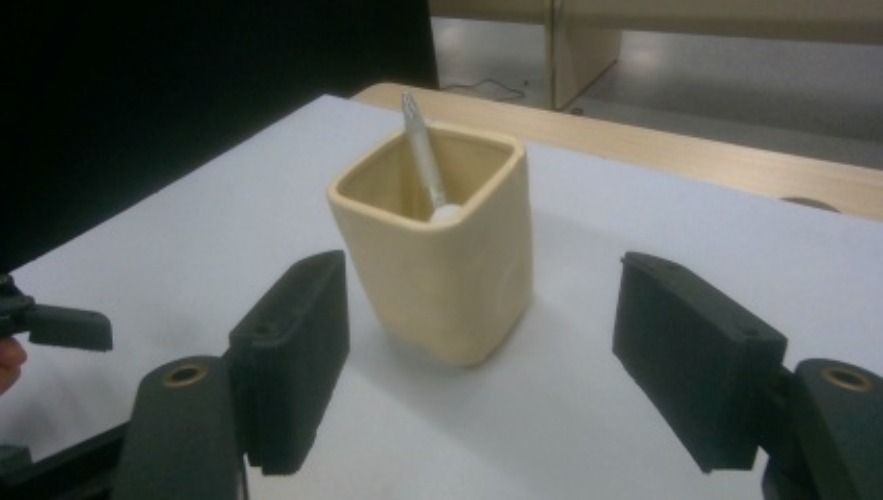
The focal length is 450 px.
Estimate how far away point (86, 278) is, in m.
0.397
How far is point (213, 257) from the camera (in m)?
0.387
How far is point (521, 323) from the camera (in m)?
0.282
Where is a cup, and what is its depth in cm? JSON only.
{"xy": [438, 251], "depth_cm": 19.8}
